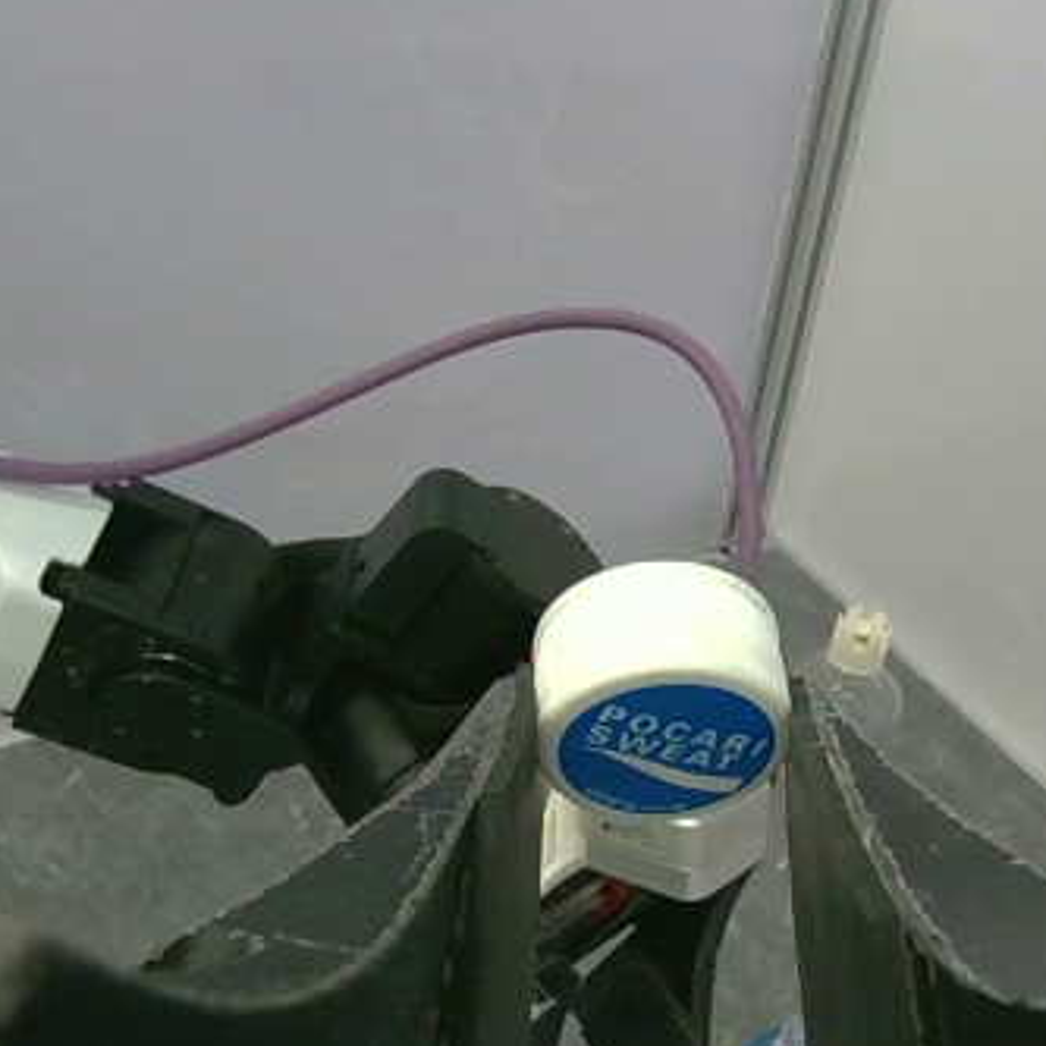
Prompt: Before I pick it up, is the white bottle cap @ (661, 654) wider than 10 millimeters?
Response: Yes

Prompt: What distance separates the white bottle cap @ (661, 654) from the camera in mm?
Response: 128 millimeters

